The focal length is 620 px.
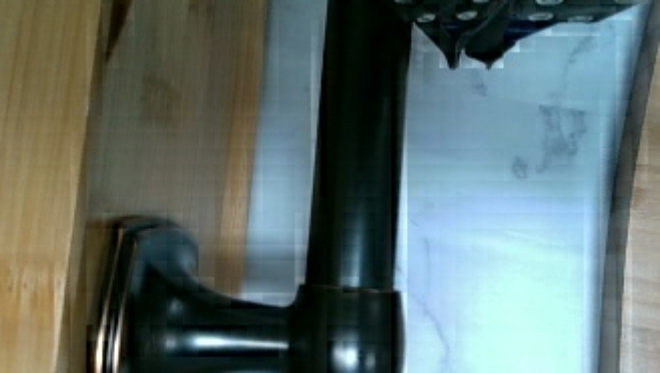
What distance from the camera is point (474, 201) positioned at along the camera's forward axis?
210mm

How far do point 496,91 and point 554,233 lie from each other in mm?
52

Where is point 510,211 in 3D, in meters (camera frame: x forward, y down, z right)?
(0.208, 0.008, 0.061)

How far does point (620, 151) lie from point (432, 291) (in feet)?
0.261

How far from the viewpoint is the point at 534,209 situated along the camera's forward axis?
207 millimetres

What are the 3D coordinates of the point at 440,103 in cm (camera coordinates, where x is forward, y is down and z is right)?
(21.5, -2.9, 3.9)

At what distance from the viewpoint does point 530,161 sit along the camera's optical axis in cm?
20.9

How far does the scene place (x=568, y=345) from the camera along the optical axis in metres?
0.203

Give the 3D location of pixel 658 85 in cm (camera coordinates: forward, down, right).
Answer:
(20.3, -3.4, 10.9)

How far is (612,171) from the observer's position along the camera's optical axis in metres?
0.207

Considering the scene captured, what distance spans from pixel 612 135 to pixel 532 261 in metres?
0.051

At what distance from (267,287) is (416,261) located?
0.171 ft

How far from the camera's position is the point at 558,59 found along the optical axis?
8.35 inches

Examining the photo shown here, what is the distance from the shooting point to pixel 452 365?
206mm

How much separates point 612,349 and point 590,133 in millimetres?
71

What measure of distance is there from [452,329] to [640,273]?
63 mm

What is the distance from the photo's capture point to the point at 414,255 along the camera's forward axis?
212 millimetres

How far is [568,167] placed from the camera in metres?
0.208
